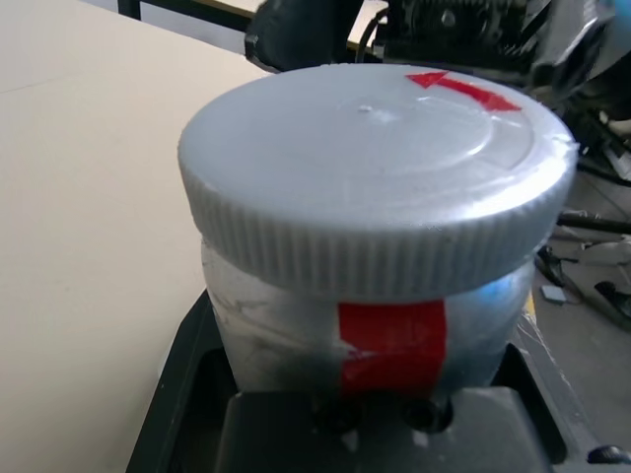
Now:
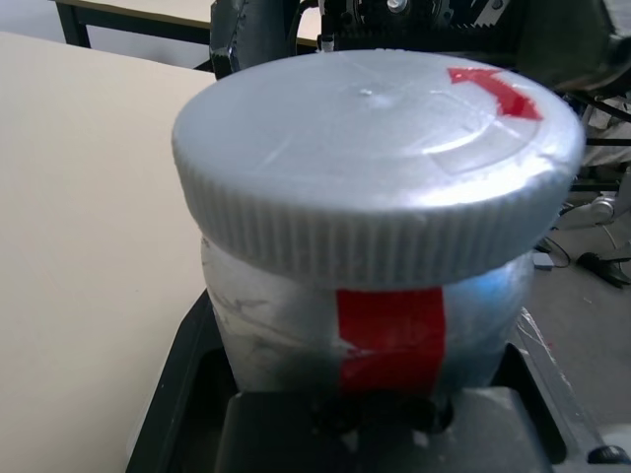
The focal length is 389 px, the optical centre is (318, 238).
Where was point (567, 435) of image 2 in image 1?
on the gripper
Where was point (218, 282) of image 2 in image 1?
on the gripper
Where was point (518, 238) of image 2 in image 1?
on the gripper
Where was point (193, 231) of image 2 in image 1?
hidden
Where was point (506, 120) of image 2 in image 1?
moved
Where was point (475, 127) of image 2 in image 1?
moved
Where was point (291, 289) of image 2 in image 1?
moved
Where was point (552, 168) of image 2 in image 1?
moved
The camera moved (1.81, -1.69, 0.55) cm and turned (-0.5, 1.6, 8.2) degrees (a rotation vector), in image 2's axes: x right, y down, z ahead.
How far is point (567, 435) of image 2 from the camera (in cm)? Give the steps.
Match in image 1: it moves with the camera, so can't triangulate
Depth ≈ 6.6 cm
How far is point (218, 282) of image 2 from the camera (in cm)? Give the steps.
Match in image 1: it moves with the camera, so can't triangulate
Depth ≈ 6.8 cm
